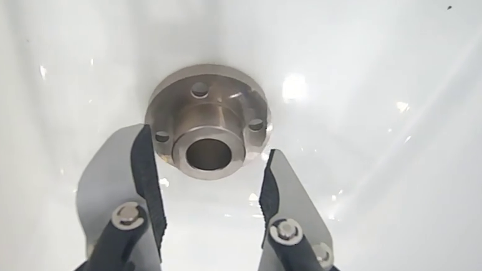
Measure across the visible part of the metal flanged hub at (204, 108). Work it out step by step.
Actual size: about 5.1 cm
Endpoints: (190, 67), (228, 175)
Size in the image = sqrt((228 - 190)^2 + (175 - 67)^2) = 114 px
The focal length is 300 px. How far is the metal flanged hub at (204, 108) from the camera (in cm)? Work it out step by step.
Distance = focal length * actual size / size in the image = 300 * 5.1 / 114 = 13.4 cm
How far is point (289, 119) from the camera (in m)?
0.14
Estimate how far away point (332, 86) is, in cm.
12.7
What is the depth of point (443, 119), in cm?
13.9
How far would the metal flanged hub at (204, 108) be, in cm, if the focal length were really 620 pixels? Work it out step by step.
Distance = focal length * actual size / size in the image = 620 * 5.1 / 114 = 27.7 cm
